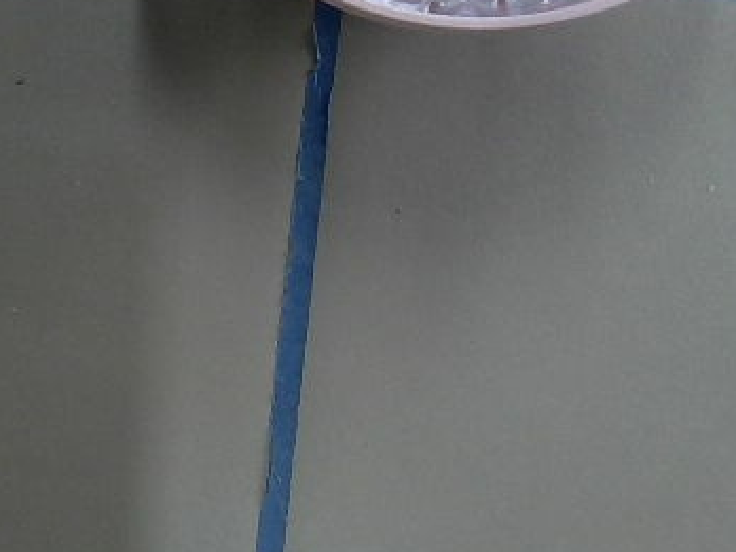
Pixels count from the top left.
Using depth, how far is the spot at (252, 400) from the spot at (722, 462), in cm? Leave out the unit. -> 17.5
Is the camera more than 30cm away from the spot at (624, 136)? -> Yes.
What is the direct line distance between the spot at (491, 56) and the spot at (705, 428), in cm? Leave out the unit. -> 15.9
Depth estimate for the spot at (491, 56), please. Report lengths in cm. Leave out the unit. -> 36.6
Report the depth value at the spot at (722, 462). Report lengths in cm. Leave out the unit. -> 38.1
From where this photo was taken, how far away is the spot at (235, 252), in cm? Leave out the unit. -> 35.9
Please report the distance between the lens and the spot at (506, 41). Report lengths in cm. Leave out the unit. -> 36.6
